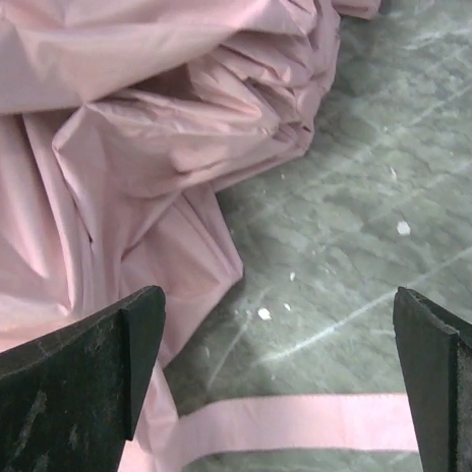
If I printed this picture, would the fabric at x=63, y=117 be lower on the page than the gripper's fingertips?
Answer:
no
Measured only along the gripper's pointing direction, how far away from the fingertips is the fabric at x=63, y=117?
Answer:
0.100 metres
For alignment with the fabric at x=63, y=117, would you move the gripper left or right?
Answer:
left
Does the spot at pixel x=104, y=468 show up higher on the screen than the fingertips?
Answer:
no
